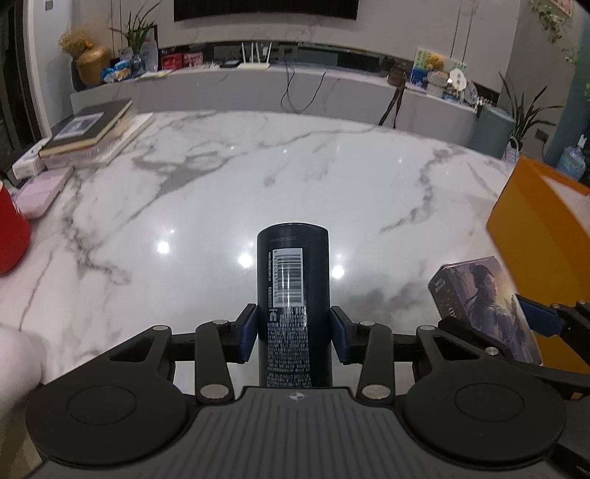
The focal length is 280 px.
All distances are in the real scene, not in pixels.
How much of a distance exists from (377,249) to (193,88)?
5.689 feet

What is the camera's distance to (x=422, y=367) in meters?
0.078

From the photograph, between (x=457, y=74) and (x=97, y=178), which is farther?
(x=457, y=74)

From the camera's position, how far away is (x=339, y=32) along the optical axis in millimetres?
1340

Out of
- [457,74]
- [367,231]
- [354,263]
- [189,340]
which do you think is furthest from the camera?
[457,74]

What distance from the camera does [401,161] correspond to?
411mm

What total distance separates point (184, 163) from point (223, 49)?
1672mm

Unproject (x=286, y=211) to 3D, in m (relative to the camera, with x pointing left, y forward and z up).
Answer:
(0.010, 0.297, 0.037)

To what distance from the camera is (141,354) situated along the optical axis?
80 millimetres

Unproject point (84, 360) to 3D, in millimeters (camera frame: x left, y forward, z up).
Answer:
(168, 157, -91)

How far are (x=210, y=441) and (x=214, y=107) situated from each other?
185.1cm

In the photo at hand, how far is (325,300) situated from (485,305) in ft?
0.321

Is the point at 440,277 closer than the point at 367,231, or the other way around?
the point at 440,277

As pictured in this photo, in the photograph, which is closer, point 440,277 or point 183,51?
point 440,277

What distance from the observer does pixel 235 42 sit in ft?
4.721

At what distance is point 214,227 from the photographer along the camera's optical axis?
0.271 m

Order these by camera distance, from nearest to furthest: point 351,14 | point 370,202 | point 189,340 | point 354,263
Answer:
point 189,340
point 354,263
point 370,202
point 351,14

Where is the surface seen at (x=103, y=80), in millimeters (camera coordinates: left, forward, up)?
(1468, 1426, 1259)

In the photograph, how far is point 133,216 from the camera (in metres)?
0.276

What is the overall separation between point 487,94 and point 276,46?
1.543 metres

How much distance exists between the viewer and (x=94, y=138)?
333 mm

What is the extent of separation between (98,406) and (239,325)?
0.071 metres

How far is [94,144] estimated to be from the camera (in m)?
0.333
